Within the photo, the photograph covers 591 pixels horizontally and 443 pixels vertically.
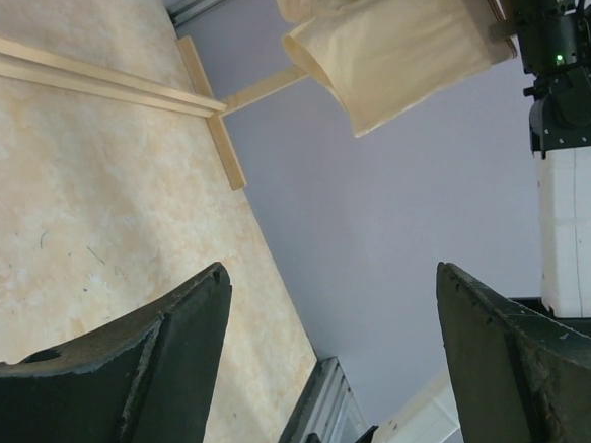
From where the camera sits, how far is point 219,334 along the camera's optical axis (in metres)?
0.138

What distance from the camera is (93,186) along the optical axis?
1.561ft

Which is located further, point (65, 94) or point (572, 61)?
point (65, 94)

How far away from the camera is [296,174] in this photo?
83.5 cm

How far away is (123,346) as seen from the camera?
3.25 inches

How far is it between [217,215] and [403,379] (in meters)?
0.517

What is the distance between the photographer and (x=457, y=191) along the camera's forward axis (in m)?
0.758

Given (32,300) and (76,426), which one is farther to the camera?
(32,300)

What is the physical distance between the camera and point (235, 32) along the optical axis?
0.812 metres

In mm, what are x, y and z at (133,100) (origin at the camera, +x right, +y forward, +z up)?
(-206, 574, 154)

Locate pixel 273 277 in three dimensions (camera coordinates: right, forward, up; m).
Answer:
(-0.038, 0.779, -0.098)

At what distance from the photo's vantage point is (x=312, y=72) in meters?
0.524

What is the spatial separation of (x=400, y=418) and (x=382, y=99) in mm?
391

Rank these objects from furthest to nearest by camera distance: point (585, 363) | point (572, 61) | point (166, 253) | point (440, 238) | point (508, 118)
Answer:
point (440, 238) → point (508, 118) → point (166, 253) → point (572, 61) → point (585, 363)

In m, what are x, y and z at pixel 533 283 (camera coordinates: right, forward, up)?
(0.428, 0.752, -0.111)

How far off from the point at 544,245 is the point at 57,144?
517mm

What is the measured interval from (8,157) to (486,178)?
0.675m

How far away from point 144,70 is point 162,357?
624 mm

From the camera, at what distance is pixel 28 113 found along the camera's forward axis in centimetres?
43.4

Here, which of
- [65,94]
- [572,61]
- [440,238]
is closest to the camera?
[572,61]

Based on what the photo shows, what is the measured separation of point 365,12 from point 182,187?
0.330 meters

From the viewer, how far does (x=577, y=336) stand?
0.265 ft

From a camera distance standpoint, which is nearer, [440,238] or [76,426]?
[76,426]
